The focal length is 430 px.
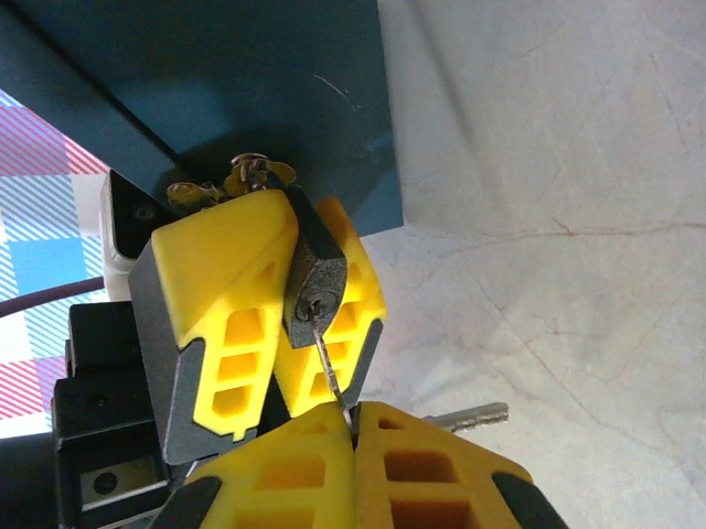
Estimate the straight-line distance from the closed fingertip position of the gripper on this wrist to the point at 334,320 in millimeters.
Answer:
37

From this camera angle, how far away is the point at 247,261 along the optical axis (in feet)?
0.324

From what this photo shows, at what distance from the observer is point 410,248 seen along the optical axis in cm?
20.6

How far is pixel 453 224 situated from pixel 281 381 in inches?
3.51

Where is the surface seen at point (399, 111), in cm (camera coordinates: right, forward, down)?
(2.4, 20.2, -7.2)

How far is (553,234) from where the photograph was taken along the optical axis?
12.3 cm

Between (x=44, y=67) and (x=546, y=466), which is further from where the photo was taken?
(x=546, y=466)

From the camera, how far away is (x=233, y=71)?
0.331ft

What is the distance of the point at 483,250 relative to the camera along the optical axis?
154mm

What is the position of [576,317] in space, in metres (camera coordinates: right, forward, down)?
(0.063, 0.118, 0.014)

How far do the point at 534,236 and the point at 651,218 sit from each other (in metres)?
0.036

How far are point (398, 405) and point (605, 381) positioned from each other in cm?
13.9

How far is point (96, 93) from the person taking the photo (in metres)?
0.095

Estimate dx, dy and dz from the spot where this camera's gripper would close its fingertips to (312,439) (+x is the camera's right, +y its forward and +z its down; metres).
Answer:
(-0.008, -0.018, -0.005)

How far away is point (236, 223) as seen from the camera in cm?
10.4

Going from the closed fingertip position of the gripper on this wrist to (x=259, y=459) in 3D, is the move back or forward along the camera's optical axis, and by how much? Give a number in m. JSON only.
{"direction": "back", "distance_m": 0.023}

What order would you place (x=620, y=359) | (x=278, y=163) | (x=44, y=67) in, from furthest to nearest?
(x=278, y=163) → (x=620, y=359) → (x=44, y=67)

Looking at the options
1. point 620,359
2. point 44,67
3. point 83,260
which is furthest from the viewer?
point 83,260

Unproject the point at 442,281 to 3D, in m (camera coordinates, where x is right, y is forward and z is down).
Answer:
(0.040, 0.182, 0.007)

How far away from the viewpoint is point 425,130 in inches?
7.18

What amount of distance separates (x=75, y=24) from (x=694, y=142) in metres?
0.124

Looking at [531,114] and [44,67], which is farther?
[531,114]

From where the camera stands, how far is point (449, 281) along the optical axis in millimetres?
177

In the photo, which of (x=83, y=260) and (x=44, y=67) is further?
(x=83, y=260)

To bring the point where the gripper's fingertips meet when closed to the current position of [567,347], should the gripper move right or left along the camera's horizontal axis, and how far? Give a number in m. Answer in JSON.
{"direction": "right", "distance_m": 0.061}

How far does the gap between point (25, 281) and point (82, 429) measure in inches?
23.78

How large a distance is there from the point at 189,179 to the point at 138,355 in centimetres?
6.3
